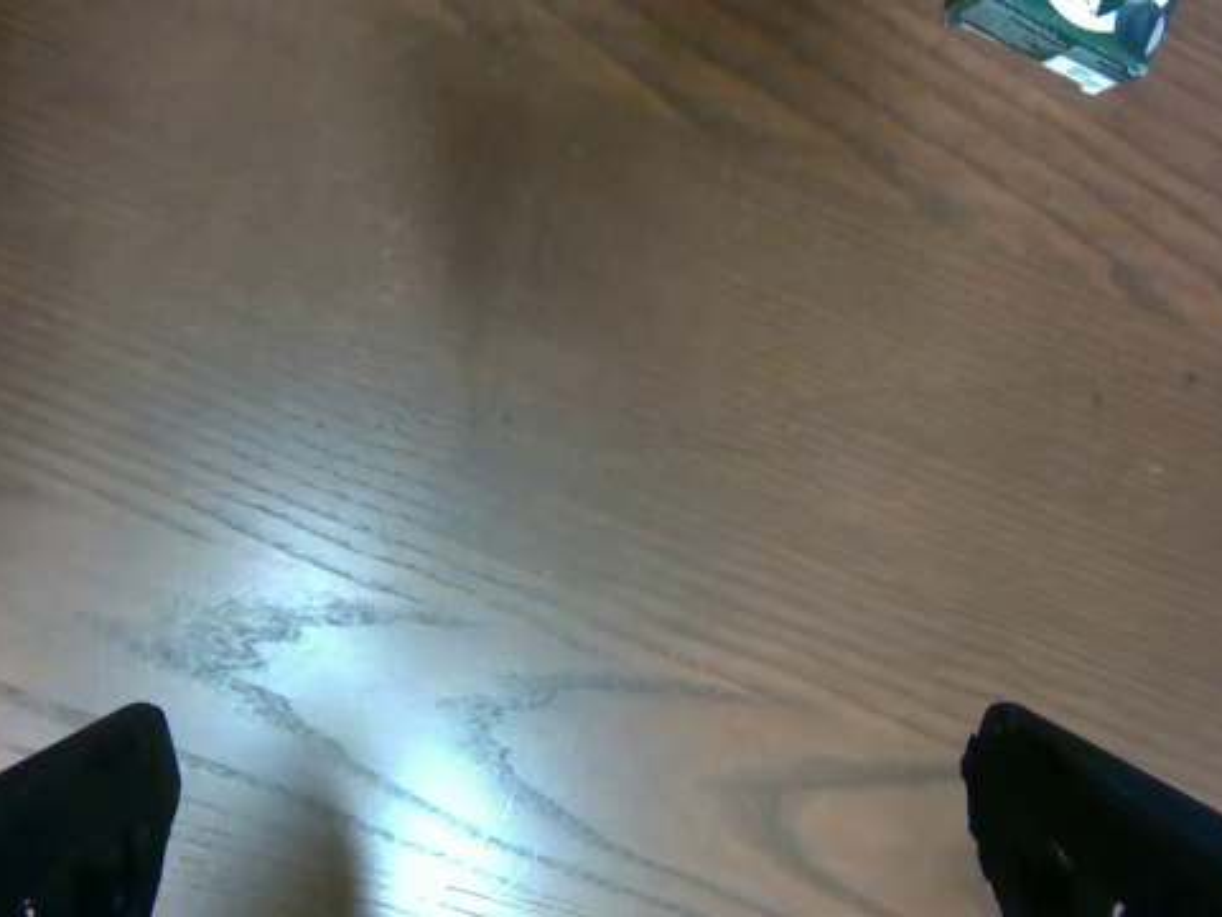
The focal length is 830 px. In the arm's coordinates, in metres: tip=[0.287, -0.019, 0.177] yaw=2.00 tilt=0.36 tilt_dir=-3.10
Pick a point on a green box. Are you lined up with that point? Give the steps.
Green box: pixel (1093, 39)
Where the gripper would land: (479, 493)
Offset right in the picture ~ 0.191 m
Offset up in the picture ~ 0.147 m
Picture right, in the arm's axes = (cos(yaw), sin(yaw)) = (cos(2.00), sin(2.00)) = (-0.416, 0.909)
Picture up, in the arm's axes = (-sin(yaw), cos(yaw)) = (-0.909, -0.416)
Move = offset right * picture right + offset up * picture up = 0.191 * (-0.416, 0.909) + 0.147 * (-0.909, -0.416) = (-0.213, 0.112) m
Target = tip + move = (0.287, -0.019) + (-0.213, 0.112) = (0.074, 0.093) m
Length of the move = sqrt((-0.213)**2 + 0.112**2) = 0.241 m
Lined up (within 0.02 m)? 0.241 >= 0.02, so no
